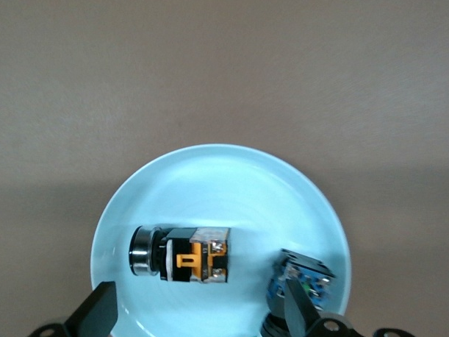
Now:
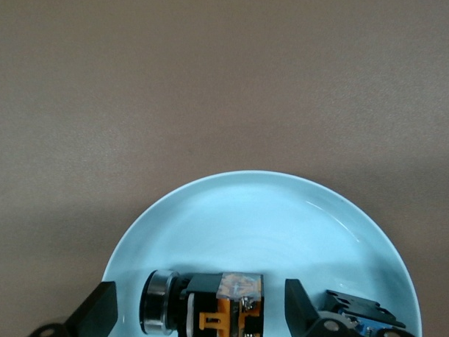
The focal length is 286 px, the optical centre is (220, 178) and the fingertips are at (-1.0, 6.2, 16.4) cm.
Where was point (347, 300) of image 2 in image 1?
[296, 256]
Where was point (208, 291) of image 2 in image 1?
[183, 237]
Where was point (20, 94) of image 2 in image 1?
[33, 59]
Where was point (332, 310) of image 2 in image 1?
[282, 263]
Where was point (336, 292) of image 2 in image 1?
[289, 250]
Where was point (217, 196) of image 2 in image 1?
[197, 164]
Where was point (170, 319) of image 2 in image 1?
[154, 262]
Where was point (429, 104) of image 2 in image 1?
[381, 103]
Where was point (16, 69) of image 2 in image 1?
[30, 36]
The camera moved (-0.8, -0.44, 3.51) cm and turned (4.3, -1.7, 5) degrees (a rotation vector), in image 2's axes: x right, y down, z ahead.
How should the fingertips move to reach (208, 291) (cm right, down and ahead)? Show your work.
In image 1: (183, 237)
Lens distortion: small
With the camera's turn undone = (183, 237) rotated by (-4.3, 1.7, -5) degrees = (197, 262)
Parallax in y = 262 − 291 = -29 px
Pixels from centre = 262 − 178 = 84 px
Depth = (focal length × move down − pixels from centre × move ahead) ÷ parallax = (286 × (-0.44) − 84 × 3.51) ÷ (-29) = (-125.84 − 294.84) ÷ (-29) = -420.68 ÷ (-29) = 14.5 cm
Right of the camera = (x − centre x) × depth ÷ focal length = (208 − 220) × 14.5 ÷ 286 = -0.6 cm
Down from the camera = (y − centre y) × depth ÷ focal length = (291 − 178) × 14.5 ÷ 286 = 5.7 cm
From the fingertips = (right, down, depth) − fingertips = (-0.6, 5.7, 14.5) − (-1.0, 6.2, 16.4) = (0.4, -0.5, -1.9) cm
Is that point where the fingertips would close? yes
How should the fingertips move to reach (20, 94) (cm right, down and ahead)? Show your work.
In image 1: (33, 59)
Lens distortion: small
With the camera's turn undone = (33, 59) rotated by (-4.3, 1.7, -5) degrees = (41, 101)
Parallax in x = 41 − 20 = 21 px
Pixels from centre = 41 − 220 = -179 px
Depth = (focal length × move right − pixels from centre × move ahead) ÷ parallax = (286 × (-0.8) − (-179) × 3.51) ÷ 21 = (-228.8 − (-628.29)) ÷ 21 = 399.49 ÷ 21 = 19.0 cm
Right of the camera = (x − centre x) × depth ÷ focal length = (20 − 220) × 19.0 ÷ 286 = -13.3 cm
Down from the camera = (y − centre y) × depth ÷ focal length = (94 − 178) × 19.0 ÷ 286 = -5.6 cm
From the fingertips = (right, down, depth) − fingertips = (-13.3, -5.6, 19.0) − (-1.0, 6.2, 16.4) = (-12.3, -11.8, 2.6) cm
Is that point where the fingertips would close? no
